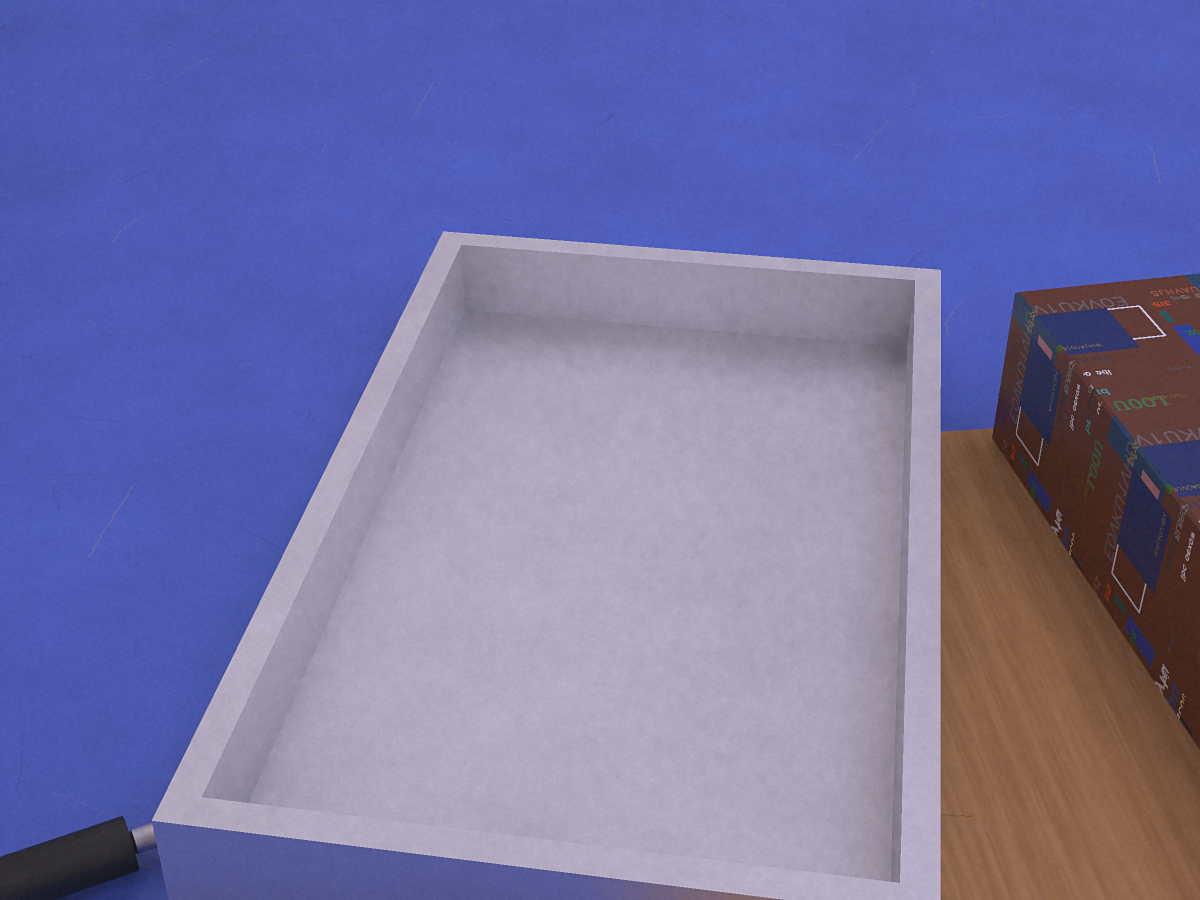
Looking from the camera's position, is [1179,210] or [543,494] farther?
[1179,210]

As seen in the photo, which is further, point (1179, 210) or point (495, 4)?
point (495, 4)

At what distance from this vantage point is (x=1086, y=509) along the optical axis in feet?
1.488

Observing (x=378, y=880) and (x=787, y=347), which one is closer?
(x=378, y=880)

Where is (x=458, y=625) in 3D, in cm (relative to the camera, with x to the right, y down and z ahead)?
(-3.6, 4.4, 44.0)

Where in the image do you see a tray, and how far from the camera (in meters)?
[600,599], 0.448 meters

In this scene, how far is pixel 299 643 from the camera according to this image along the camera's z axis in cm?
41.8

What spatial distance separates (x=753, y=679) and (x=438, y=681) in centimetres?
7.7

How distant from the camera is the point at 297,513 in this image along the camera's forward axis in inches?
19.08

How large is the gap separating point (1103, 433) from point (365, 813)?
0.205 meters

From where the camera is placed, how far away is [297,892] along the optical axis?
14.16 inches

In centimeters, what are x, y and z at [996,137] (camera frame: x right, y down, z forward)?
(15.6, -12.3, 68.4)

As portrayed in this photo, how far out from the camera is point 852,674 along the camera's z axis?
42.5 centimetres

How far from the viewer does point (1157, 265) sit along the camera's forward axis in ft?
1.969

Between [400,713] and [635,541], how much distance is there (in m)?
0.087

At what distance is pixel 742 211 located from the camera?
0.633 metres

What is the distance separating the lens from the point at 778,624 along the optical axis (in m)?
0.440

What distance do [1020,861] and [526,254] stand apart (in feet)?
0.842
